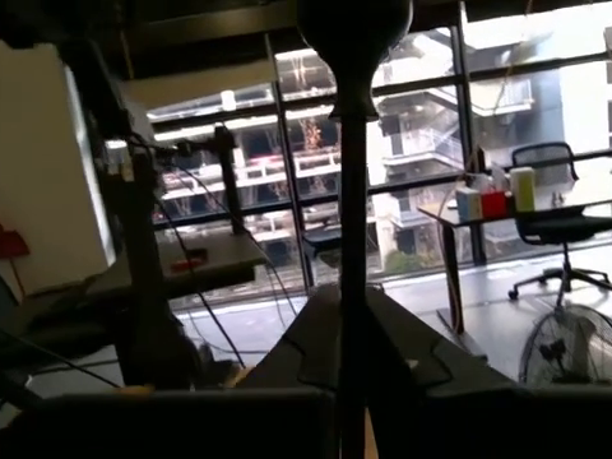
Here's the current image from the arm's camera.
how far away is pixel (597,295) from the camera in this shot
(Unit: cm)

About 271.0 centimetres

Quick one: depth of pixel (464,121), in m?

About 3.626 metres

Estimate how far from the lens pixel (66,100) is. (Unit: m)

About 3.354 metres

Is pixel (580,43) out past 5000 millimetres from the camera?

No

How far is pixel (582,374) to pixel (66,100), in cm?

About 380.9 centimetres

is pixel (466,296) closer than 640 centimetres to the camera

Yes

